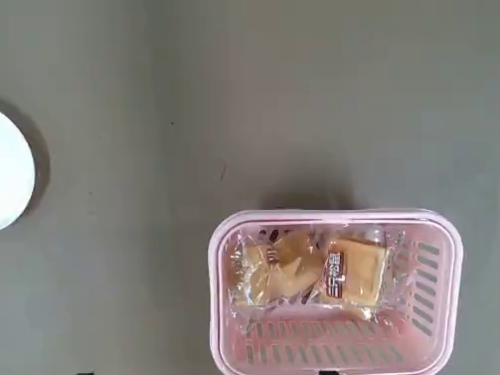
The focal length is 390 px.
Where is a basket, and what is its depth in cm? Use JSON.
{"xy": [331, 353], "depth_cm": 48.7}
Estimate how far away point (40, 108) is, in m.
0.535
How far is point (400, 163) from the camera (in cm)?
54.4
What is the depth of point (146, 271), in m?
0.576
